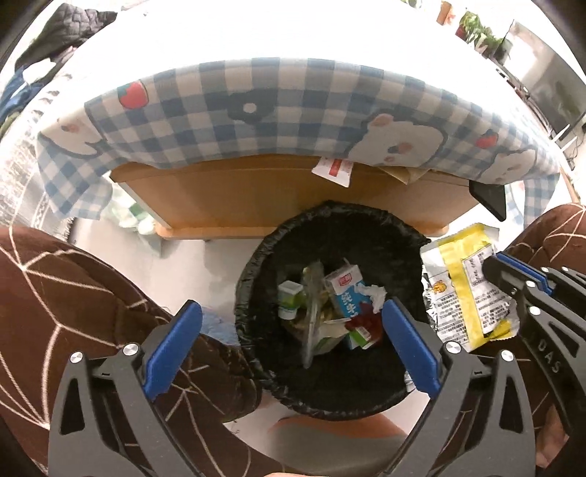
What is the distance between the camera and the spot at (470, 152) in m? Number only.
0.141

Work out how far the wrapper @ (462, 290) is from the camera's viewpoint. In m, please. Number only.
0.131

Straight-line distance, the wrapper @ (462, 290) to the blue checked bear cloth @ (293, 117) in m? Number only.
0.172

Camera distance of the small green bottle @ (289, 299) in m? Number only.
0.413

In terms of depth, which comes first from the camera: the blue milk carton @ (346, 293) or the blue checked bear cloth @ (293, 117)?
blue checked bear cloth

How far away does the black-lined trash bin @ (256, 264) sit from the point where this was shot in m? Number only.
0.260

